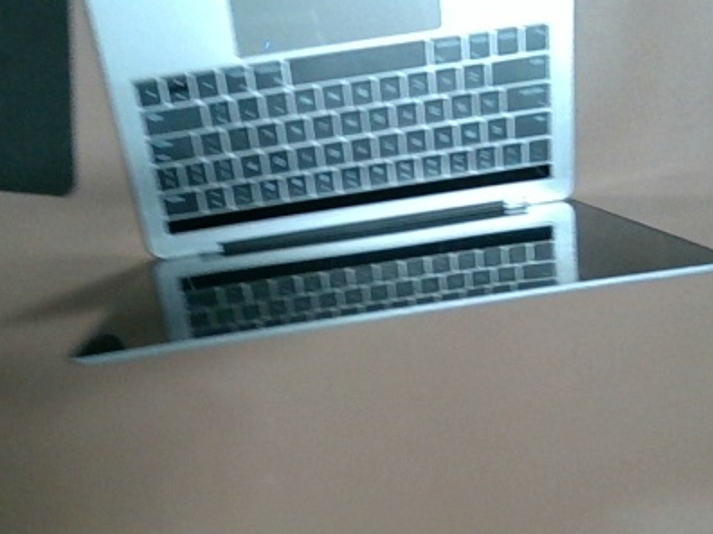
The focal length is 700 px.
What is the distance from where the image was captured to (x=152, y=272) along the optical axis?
47.9 centimetres

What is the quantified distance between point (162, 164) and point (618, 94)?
0.314 metres

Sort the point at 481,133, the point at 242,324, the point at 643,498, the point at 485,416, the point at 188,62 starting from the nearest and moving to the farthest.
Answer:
the point at 242,324 < the point at 188,62 < the point at 481,133 < the point at 485,416 < the point at 643,498

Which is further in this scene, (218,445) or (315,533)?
(315,533)

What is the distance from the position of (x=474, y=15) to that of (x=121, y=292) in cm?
30.7

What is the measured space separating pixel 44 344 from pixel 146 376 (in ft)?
0.258

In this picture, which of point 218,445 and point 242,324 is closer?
point 242,324

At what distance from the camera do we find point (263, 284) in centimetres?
40.2

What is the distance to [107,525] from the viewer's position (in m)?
0.562

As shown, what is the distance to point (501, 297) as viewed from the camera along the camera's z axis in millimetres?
315

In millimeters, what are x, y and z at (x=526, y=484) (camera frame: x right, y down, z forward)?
(147, 188, 592)

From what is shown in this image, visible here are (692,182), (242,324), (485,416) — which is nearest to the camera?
(242,324)

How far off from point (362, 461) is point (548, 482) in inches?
6.49

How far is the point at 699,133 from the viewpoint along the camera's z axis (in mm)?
511

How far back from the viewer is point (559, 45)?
0.476m

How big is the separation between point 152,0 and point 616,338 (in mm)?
416

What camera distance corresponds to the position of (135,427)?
536 millimetres

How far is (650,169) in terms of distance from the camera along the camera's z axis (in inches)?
20.30

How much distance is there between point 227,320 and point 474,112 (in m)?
0.239

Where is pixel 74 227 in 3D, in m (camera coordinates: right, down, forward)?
(-0.197, -0.027, 0.484)

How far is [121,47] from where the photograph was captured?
0.446 meters

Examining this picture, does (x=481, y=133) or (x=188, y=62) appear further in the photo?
(x=481, y=133)

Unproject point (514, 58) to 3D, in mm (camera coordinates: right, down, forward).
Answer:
(103, -136, 475)
